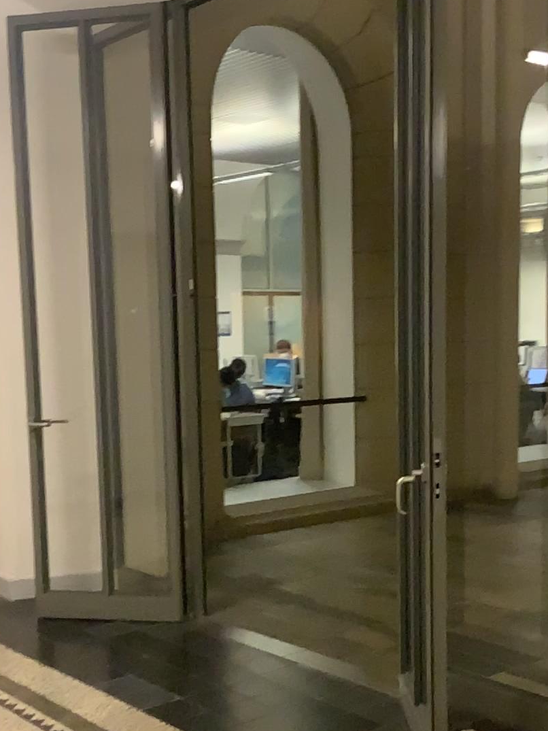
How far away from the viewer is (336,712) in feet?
13.6

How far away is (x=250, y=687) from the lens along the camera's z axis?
4.47 meters

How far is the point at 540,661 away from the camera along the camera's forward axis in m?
4.28

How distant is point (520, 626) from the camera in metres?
4.64
